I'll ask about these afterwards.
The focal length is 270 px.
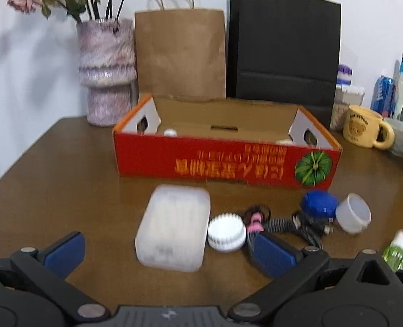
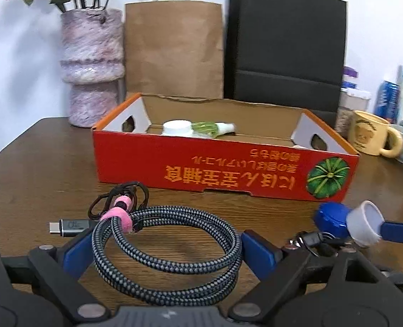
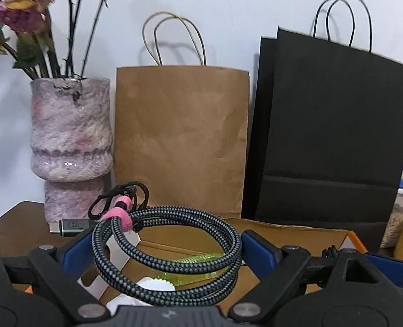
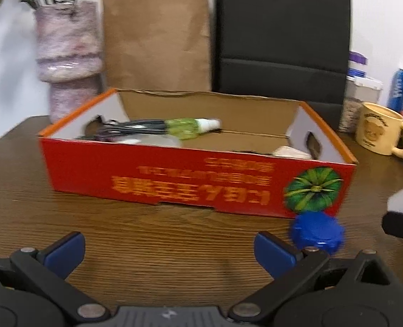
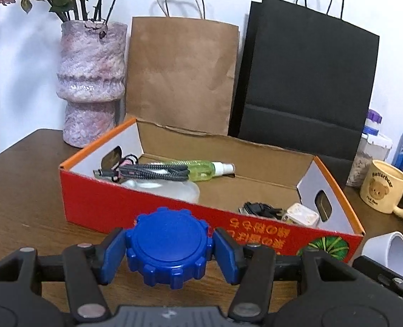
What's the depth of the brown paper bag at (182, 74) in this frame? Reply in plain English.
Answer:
The depth of the brown paper bag at (182, 74) is 46.7 cm.
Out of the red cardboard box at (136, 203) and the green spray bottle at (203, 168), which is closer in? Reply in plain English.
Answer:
Comparing the red cardboard box at (136, 203) and the green spray bottle at (203, 168), the smaller distance from the camera belongs to the red cardboard box.
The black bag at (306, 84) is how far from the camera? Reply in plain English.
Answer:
From the lens, the black bag at (306, 84) is about 43.1 cm away.
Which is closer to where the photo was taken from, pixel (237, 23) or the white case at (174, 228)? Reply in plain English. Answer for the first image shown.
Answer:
Between pixel (237, 23) and the white case at (174, 228), the lens is nearest to the white case at (174, 228).
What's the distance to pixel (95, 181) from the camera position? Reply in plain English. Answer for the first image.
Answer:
From the lens, pixel (95, 181) is about 36.6 cm away.
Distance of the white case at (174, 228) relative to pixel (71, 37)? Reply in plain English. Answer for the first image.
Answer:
distance from pixel (71, 37) to the white case at (174, 228) is roughly 58.8 cm
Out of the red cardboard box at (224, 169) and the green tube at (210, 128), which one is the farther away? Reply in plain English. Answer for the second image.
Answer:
Comparing the red cardboard box at (224, 169) with the green tube at (210, 128), the object at greater depth is the green tube.
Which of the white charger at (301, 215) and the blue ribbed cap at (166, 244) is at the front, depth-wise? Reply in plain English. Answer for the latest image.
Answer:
Of the white charger at (301, 215) and the blue ribbed cap at (166, 244), the shallower in depth is the blue ribbed cap.
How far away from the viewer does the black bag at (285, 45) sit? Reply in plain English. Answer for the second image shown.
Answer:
The black bag at (285, 45) is at a depth of 47.8 cm.
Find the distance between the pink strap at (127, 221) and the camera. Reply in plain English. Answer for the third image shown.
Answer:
The distance between the lens and the pink strap at (127, 221) is 15.2 cm.
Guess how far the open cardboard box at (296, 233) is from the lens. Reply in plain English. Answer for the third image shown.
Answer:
As far as I can tell, the open cardboard box at (296, 233) is 33.6 cm from the camera.
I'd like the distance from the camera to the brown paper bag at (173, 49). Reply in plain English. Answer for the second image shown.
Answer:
The depth of the brown paper bag at (173, 49) is 50.1 cm.
